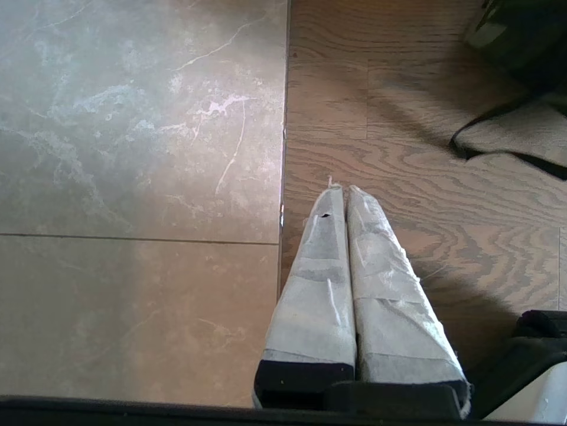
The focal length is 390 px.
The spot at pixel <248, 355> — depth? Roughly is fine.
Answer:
58 centimetres
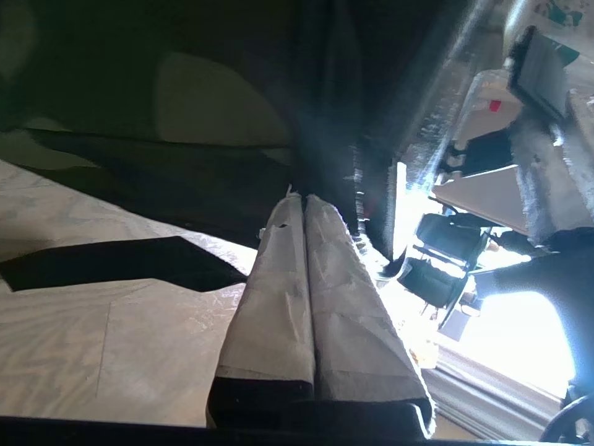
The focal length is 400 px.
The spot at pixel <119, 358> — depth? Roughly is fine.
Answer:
43 centimetres
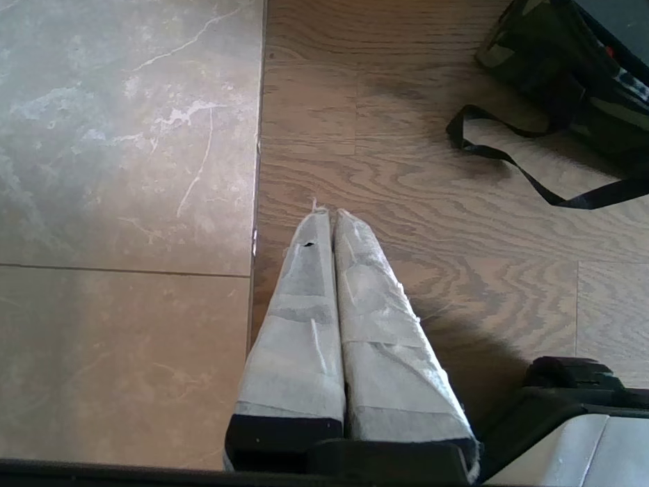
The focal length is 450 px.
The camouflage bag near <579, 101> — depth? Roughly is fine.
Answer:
55 centimetres
